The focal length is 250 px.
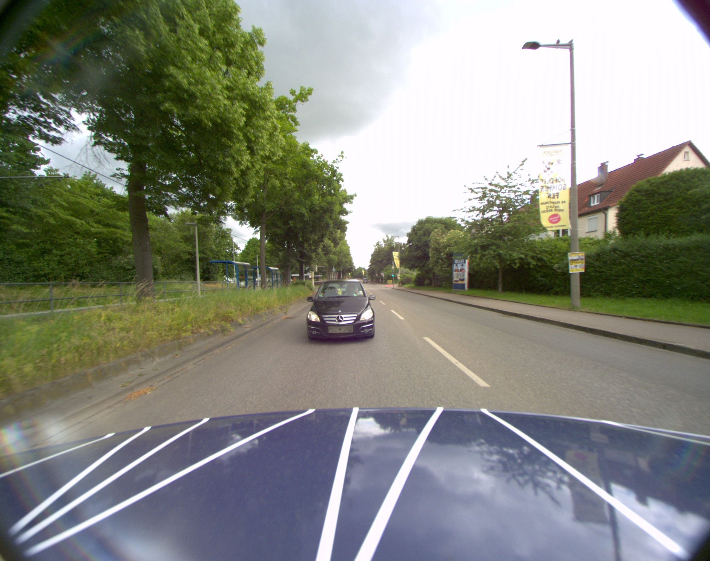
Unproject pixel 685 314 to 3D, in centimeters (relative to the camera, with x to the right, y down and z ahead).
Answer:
(1086, 104, 823)

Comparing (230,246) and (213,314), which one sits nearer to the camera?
(213,314)

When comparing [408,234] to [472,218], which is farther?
[408,234]

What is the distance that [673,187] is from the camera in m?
10.9

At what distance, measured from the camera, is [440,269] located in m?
26.9

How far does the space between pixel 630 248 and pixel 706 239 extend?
226 centimetres

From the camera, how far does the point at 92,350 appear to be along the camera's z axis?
152 inches

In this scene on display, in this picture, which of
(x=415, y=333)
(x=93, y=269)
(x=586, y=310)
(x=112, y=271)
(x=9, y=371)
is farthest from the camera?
(x=112, y=271)

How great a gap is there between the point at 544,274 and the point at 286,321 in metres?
16.5

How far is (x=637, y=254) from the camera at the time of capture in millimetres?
11181

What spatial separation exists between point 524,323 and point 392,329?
539 cm

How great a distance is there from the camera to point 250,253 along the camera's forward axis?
193ft

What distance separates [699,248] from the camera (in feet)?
30.0

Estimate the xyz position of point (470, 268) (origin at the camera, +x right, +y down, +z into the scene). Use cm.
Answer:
(1195, -157, 2622)

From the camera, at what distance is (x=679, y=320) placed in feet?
24.7

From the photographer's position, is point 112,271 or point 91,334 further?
point 112,271

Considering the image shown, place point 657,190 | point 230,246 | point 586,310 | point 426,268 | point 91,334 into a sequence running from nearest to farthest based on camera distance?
point 91,334 < point 586,310 < point 657,190 < point 426,268 < point 230,246

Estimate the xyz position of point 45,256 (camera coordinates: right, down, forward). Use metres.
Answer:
(-21.55, -1.86, 17.28)

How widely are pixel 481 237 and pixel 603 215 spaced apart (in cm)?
1165

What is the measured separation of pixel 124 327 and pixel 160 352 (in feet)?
3.87

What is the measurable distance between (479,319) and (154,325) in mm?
10654

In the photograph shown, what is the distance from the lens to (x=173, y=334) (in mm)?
5357

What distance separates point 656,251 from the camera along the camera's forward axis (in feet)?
34.1
